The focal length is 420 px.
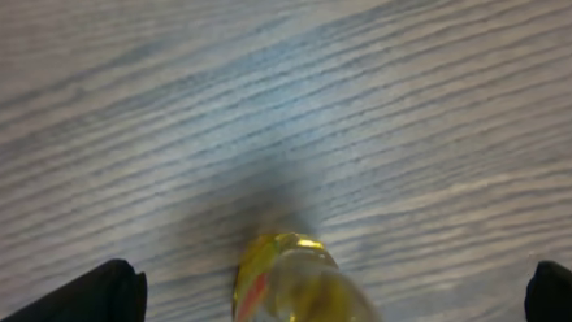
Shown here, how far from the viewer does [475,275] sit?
0.782ft

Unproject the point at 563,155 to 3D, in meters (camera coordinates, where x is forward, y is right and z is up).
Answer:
(0.244, 0.171, 0.003)

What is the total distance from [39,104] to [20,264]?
3.24 inches

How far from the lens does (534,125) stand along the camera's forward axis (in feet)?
0.802

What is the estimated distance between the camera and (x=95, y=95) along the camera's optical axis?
0.766 feet

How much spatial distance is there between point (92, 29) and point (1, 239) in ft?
0.388

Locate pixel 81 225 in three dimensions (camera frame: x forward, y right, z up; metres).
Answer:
(0.230, -0.105, -0.033)

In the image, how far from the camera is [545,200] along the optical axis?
0.796 feet

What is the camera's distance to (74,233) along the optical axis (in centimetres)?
23.0

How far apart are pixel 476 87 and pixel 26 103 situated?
252 millimetres

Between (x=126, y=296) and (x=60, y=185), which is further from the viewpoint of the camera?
(x=60, y=185)

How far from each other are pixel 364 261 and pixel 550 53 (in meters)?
0.174

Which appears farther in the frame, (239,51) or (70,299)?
(239,51)

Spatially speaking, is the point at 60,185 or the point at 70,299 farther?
the point at 60,185

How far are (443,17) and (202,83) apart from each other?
0.489ft

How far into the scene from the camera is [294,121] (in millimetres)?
238

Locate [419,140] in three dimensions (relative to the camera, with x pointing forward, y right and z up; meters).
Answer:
(0.241, 0.078, 0.012)

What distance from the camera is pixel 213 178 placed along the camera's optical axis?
23.4 cm

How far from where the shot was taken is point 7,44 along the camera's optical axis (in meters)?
0.233

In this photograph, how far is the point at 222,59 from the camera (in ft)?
0.780

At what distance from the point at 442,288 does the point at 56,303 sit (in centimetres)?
21.1
